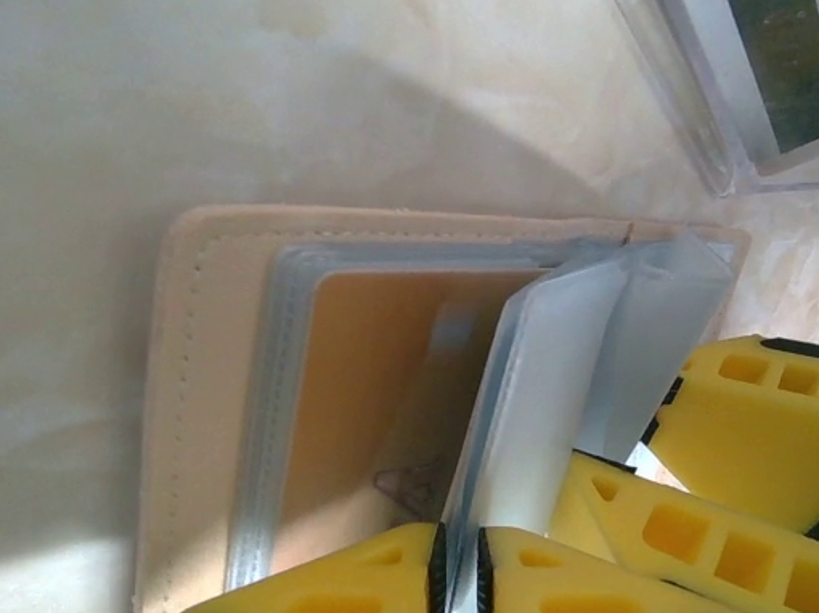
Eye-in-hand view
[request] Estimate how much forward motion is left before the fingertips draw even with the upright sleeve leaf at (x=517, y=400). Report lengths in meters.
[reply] 0.011 m
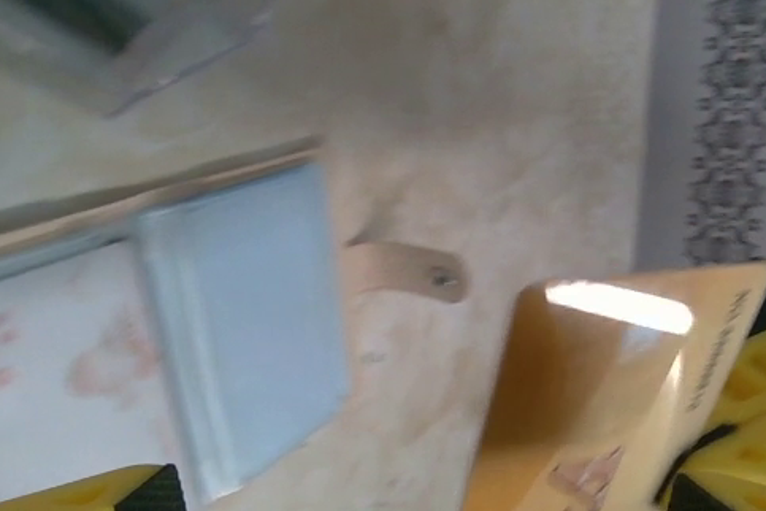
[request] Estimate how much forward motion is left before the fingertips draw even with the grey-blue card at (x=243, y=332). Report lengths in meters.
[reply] 0.098 m
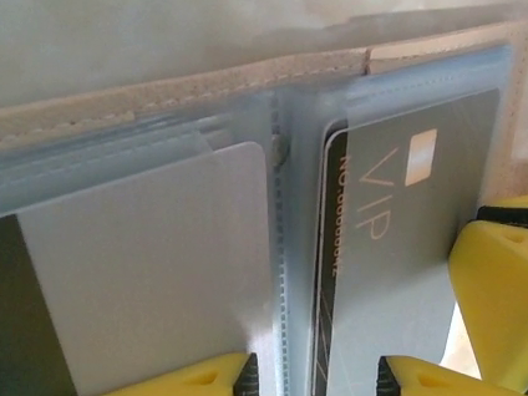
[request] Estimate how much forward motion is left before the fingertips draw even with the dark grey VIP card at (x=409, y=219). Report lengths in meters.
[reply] 0.025 m
